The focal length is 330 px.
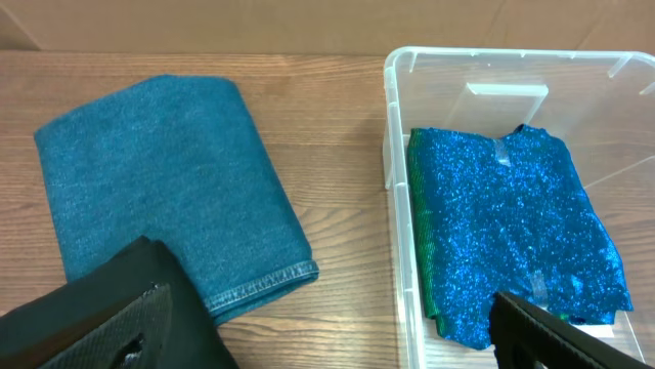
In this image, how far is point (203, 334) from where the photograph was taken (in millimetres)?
279

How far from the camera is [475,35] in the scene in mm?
480

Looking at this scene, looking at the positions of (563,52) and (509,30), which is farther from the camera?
(509,30)

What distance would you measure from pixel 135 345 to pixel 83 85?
1.764ft

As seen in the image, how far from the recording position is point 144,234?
0.324 metres

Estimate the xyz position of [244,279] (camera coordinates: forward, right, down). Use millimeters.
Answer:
(314, -80, 89)

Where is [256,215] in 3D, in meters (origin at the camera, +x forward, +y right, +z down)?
(0.335, -0.073, 0.031)

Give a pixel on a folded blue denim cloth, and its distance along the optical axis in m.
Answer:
(164, 185), 0.347 m

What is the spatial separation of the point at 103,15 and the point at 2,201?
274 millimetres

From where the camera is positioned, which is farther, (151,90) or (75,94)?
(75,94)

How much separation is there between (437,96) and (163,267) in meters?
0.325

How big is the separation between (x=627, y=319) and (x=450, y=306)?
198 mm

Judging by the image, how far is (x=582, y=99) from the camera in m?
0.376

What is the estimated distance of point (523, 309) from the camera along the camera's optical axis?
0.080 m

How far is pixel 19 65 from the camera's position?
0.497m

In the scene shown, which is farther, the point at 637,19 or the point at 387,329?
the point at 637,19

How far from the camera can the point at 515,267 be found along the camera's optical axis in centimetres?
32.9

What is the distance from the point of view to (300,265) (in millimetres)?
321
